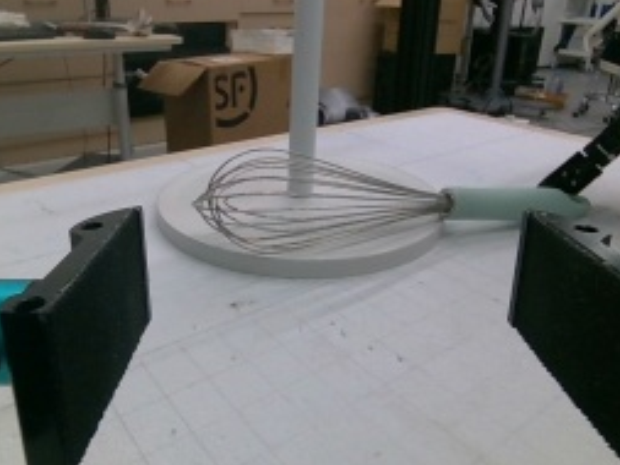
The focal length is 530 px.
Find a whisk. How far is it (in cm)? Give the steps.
Location: (354, 209)
Edge pixels: (194, 201), (586, 201)
Apparent span = 586 - 194 = 392 px
Physical span: about 29.4 cm
Depth = focal length * physical span / apparent span = 530 * 29.4 / 392 = 39.8 cm
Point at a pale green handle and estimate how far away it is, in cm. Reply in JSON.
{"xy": [479, 204], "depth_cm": 36.6}
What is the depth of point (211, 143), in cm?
191.7
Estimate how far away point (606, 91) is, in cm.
374.5
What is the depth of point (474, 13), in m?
3.52
